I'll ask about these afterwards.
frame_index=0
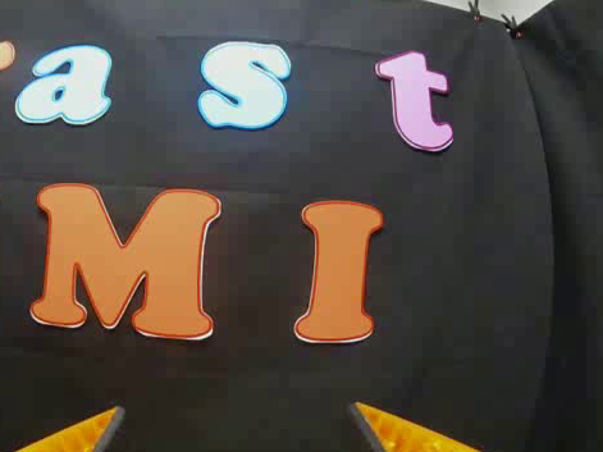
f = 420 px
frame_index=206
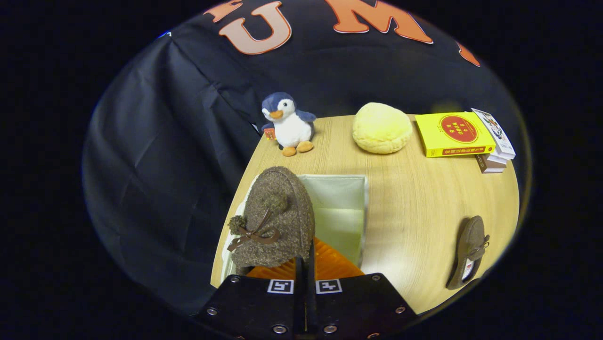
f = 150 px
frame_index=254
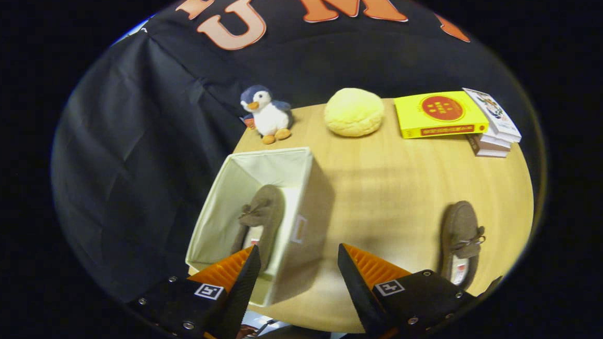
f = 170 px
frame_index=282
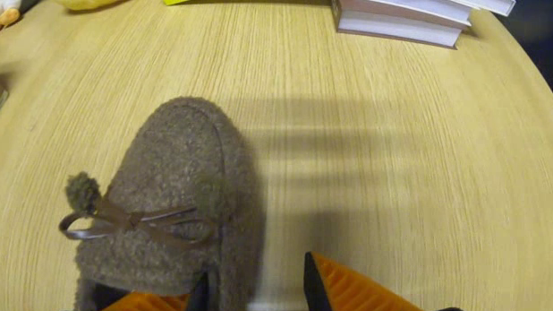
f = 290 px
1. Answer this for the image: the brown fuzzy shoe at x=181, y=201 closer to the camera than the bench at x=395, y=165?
yes
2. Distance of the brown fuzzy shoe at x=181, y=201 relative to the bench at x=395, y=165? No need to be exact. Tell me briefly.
roughly 6 in
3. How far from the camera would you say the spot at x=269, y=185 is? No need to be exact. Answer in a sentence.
The camera is 8 in from the spot at x=269, y=185.
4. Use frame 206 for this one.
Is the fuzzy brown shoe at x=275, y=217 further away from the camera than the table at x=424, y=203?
no
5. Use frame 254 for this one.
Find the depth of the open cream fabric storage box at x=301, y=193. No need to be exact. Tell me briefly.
9 in.
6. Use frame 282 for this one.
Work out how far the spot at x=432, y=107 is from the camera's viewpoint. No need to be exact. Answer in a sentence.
That's 9 in.
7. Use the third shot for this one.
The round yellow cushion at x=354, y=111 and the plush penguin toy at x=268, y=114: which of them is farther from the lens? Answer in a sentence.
The plush penguin toy sits farther back.
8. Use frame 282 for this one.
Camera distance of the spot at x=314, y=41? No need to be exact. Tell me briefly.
Estimated at 11 in.
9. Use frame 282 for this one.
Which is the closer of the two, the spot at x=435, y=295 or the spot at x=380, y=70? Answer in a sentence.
The spot at x=435, y=295 is closer.
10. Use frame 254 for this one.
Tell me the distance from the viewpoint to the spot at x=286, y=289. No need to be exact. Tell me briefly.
Looks like 7 in.
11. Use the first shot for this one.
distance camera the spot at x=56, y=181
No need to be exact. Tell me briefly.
30 in from the camera.
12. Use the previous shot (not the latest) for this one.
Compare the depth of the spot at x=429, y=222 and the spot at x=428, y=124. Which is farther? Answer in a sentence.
The spot at x=428, y=124 is the farther one.
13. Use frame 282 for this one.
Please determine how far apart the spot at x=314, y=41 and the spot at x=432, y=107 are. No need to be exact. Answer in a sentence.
It comes to 6 in.
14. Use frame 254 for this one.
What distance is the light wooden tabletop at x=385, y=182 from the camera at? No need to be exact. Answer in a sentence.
It's roughly 14 in from the lens.
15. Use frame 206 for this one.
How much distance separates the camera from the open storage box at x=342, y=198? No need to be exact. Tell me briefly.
Estimated at 11 in.
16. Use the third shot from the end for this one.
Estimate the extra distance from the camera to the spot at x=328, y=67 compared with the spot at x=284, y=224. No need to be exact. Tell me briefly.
By about 12 in.
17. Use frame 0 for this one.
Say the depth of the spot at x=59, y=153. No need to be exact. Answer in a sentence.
I'd estimate 30 in.
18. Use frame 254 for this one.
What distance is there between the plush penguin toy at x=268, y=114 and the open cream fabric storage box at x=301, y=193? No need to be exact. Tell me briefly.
Somewhere around 15 in.
